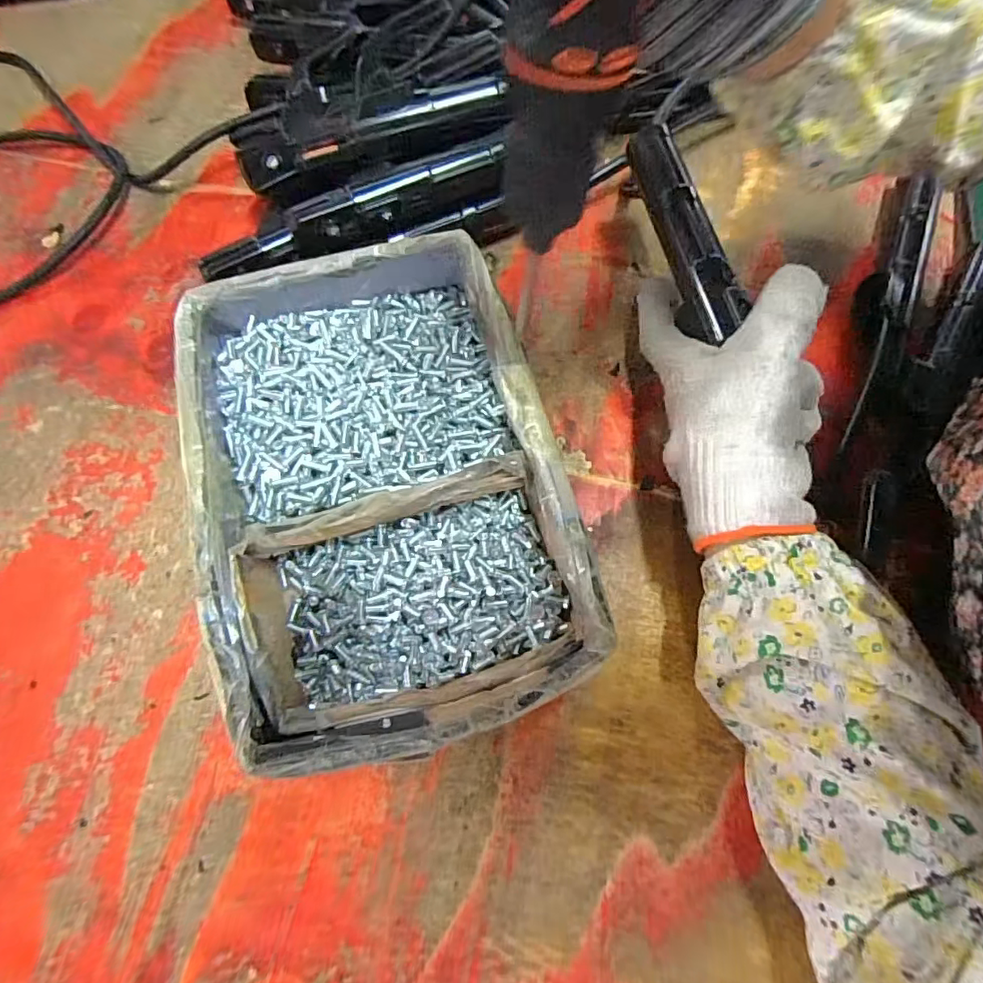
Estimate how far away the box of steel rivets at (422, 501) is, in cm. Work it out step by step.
Endpoints: (304, 261), (429, 755)
Physical span ≈ 27.5 cm
Span in the image = √((429 − 304)² + (755 − 261)²) = 510 px
Focal length ≈ 530 px
Depth = focal length × physical span / span in the image = 530 × 27.5 / 510 = 28.6 cm
